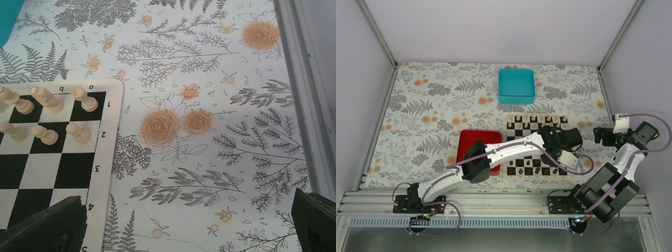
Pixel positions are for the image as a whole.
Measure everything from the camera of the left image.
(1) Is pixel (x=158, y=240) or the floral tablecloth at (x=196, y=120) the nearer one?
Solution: pixel (x=158, y=240)
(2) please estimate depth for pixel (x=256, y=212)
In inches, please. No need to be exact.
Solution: ~8 in
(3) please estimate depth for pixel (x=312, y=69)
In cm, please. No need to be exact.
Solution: ~26 cm
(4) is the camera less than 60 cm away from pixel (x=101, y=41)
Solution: yes
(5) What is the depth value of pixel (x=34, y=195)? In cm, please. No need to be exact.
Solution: ~24 cm
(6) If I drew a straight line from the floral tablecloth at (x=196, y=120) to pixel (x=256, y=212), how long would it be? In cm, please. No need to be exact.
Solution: ~11 cm
